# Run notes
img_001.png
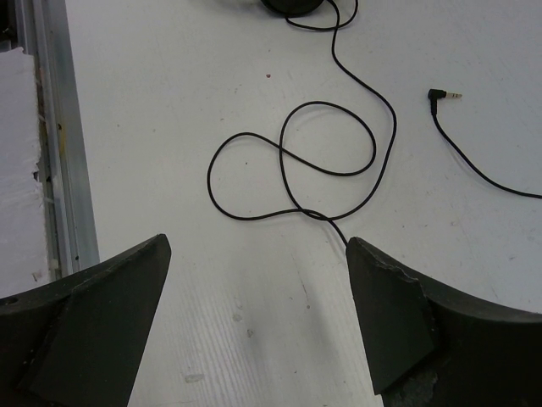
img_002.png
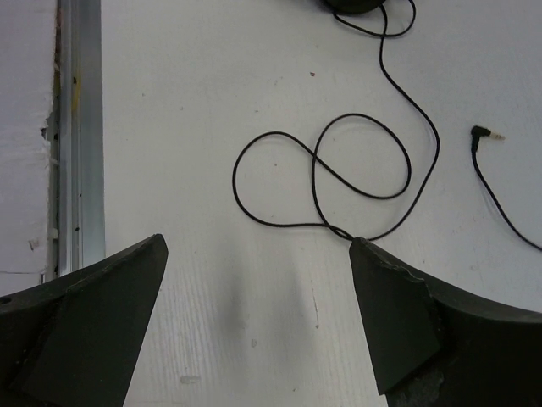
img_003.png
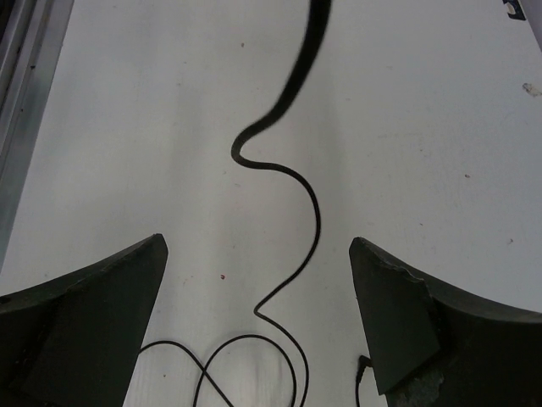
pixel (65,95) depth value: 35 centimeters
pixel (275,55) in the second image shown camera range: 31 centimeters
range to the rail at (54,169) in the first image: 31 centimeters
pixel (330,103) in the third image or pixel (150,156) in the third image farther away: Pixel (330,103) in the third image
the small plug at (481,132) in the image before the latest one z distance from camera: 29 centimeters
